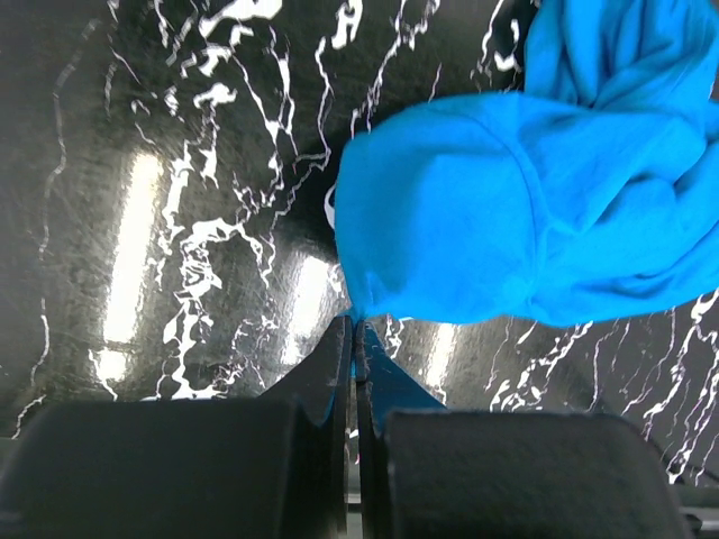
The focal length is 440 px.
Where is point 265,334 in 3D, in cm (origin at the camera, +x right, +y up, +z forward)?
(-6.3, -4.0, 28.9)

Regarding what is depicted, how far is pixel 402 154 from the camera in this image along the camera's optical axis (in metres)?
0.23

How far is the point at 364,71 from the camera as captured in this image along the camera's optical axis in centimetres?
26.5

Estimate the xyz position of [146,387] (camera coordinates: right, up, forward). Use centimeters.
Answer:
(-13.6, -7.3, 27.6)

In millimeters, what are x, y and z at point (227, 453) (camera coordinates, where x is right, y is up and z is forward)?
(-10, -13, 32)

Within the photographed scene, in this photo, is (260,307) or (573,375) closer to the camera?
(260,307)

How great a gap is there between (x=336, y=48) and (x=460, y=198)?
0.393 ft

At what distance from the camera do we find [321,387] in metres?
0.09

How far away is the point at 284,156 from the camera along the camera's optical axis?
0.868ft

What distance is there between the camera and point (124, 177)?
244mm

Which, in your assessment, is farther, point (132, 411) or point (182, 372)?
point (182, 372)

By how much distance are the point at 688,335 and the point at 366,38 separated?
381 mm

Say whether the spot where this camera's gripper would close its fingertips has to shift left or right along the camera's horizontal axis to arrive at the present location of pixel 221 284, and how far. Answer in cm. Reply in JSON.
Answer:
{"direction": "left", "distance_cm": 8.5}

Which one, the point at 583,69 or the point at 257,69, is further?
the point at 583,69

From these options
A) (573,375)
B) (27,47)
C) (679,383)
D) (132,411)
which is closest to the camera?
(132,411)

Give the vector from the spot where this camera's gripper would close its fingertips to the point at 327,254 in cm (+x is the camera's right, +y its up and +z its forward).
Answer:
(-2.0, 3.2, 13.8)

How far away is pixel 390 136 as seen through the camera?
24.0cm

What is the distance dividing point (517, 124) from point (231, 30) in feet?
0.57

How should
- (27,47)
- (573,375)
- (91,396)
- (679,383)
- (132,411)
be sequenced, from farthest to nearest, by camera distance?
(679,383) → (573,375) → (91,396) → (27,47) → (132,411)

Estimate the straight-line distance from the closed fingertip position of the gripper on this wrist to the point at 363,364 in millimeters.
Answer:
48

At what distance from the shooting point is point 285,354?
0.30 metres

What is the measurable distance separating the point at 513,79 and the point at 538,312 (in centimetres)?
15.7

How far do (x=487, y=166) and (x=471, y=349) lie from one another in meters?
0.16

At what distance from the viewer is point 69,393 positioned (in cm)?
26.4

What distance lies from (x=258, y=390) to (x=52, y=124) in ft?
0.64

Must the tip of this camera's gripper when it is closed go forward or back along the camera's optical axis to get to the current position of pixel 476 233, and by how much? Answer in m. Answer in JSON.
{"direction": "forward", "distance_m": 0.073}

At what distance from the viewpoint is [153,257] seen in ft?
0.85
